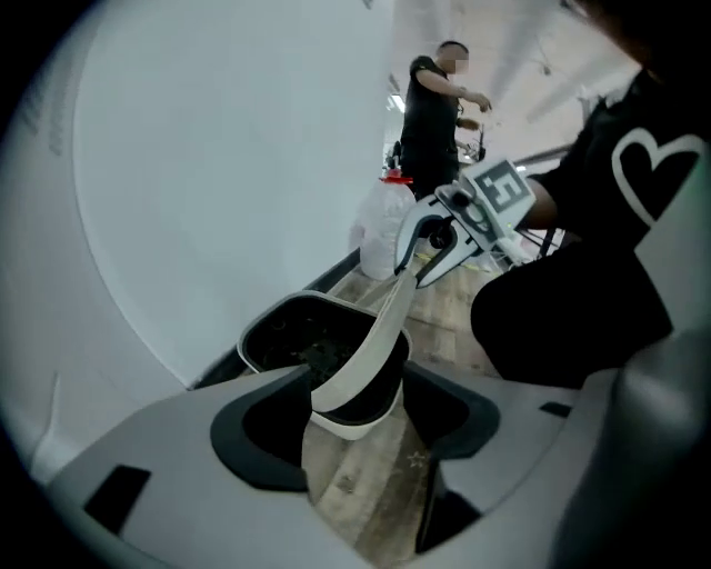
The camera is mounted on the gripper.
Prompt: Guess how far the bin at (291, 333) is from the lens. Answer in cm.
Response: 33.9cm.

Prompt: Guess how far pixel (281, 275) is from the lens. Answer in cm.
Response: 48.4cm.

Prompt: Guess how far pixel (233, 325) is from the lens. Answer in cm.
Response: 36.1cm.

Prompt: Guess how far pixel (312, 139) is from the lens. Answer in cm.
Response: 41.2cm.

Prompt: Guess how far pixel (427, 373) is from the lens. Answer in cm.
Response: 7.3cm.

